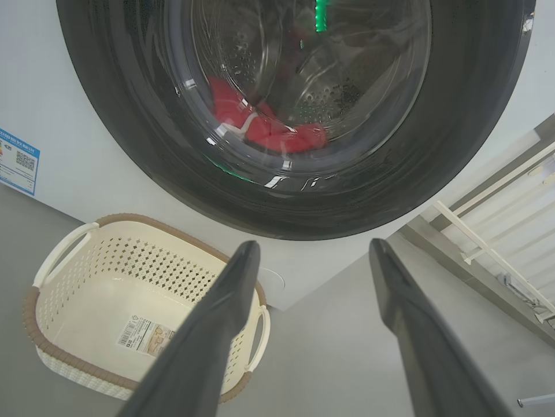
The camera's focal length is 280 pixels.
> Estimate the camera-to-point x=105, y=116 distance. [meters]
about 0.360 m
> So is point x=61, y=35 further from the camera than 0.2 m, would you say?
yes
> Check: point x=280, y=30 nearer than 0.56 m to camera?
yes
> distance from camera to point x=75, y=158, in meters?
about 0.446 m
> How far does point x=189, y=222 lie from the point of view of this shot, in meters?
about 0.502 m
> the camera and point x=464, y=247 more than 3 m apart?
no
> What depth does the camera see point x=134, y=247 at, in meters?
about 0.501 m
